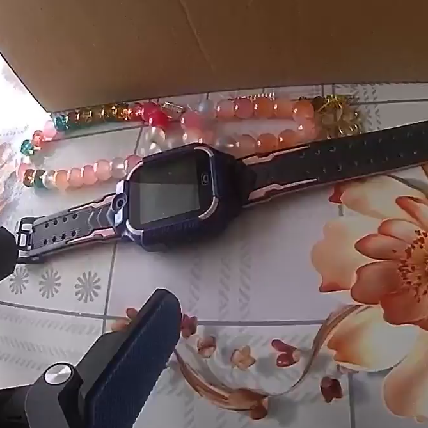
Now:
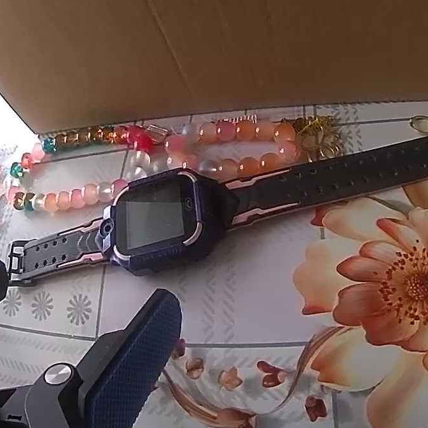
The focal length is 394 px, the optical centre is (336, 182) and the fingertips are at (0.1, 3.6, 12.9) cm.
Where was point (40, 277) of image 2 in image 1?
[49, 254]
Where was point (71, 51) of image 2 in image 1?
[91, 24]
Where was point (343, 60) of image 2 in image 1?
[365, 39]
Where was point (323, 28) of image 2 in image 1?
[346, 5]
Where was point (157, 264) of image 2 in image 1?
[172, 239]
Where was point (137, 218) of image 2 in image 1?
[151, 193]
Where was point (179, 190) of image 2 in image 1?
[196, 165]
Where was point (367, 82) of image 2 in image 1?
[387, 62]
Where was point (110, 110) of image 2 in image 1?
[125, 87]
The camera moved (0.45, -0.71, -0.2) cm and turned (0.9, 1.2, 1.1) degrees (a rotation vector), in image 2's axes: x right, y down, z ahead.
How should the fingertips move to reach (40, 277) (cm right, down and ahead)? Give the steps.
In image 1: (49, 254)
Lens distortion: too large to triangulate
Estimated depth ≈ 14.8 cm
Right of the camera ≈ -14.5 cm
Down from the camera ≈ 4.6 cm
From the fingertips = (right, down, depth) − fingertips = (-14.5, 4.6, 14.8) − (0.1, 3.6, 12.9) = (-14.6, 1.0, 1.9) cm
Between the fingers? no
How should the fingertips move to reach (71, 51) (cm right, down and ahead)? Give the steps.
In image 1: (91, 24)
Lens distortion: too large to triangulate
Estimated depth ≈ 15.1 cm
Right of the camera ≈ -12.8 cm
Down from the camera ≈ -6.3 cm
From the fingertips = (right, down, depth) − fingertips = (-12.8, -6.3, 15.1) − (0.1, 3.6, 12.9) = (-12.9, -9.9, 2.2) cm
Between the fingers? no
